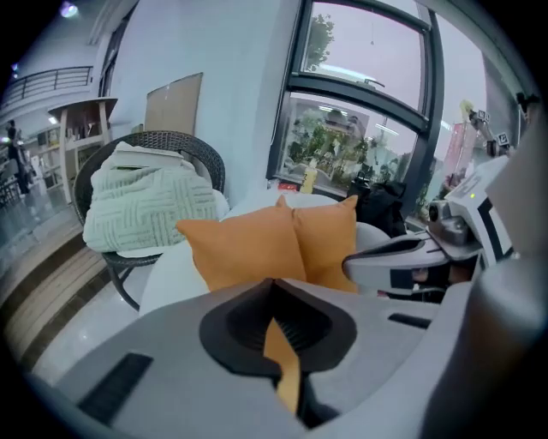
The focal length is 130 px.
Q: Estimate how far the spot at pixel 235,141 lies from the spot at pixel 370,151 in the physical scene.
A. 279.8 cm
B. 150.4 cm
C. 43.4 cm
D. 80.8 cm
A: D.
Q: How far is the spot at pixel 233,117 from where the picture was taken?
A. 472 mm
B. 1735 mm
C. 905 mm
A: A.
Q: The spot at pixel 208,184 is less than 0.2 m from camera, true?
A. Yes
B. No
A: B.
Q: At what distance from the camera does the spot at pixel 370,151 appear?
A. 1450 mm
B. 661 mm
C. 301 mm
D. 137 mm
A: B.
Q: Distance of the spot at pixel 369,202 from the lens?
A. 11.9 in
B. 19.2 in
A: B.
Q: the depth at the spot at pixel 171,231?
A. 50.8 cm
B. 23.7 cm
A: B.
